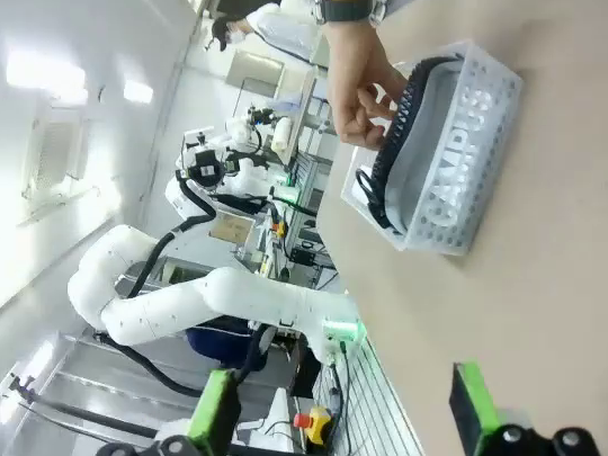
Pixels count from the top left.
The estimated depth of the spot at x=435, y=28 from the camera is 61.5 centimetres.
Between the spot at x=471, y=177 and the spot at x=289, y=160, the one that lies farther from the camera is the spot at x=289, y=160.
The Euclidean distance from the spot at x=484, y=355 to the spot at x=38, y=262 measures 300.9 centimetres.
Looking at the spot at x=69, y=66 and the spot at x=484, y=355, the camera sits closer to the spot at x=484, y=355.
